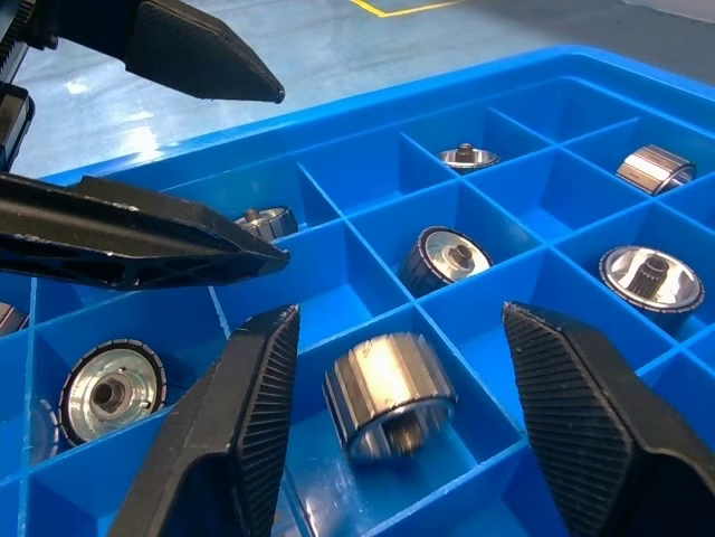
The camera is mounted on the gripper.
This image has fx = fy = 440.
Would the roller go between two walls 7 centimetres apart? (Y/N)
Y
